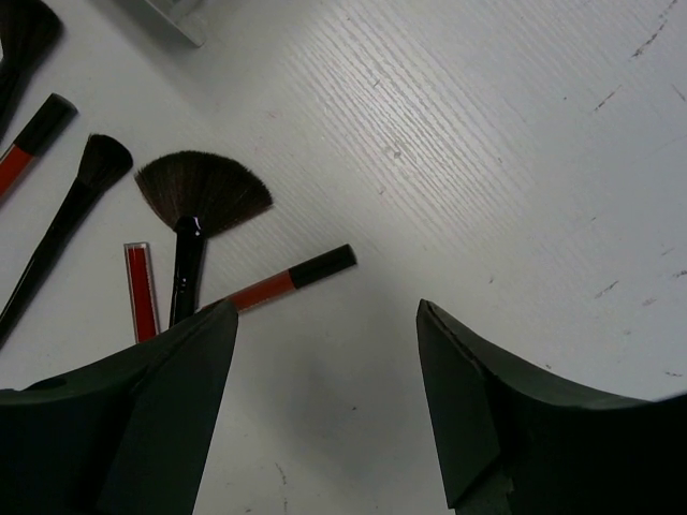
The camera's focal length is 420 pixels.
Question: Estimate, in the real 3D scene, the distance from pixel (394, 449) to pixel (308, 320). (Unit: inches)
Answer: 3.9 inches.

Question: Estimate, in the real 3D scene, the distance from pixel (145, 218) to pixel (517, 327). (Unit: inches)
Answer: 9.2 inches.

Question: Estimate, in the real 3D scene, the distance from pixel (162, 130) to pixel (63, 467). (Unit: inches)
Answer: 9.0 inches.

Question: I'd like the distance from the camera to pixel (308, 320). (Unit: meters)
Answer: 0.257 meters.

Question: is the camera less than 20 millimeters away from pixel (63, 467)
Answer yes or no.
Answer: No.

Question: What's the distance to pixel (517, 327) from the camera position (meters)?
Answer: 0.247 meters.

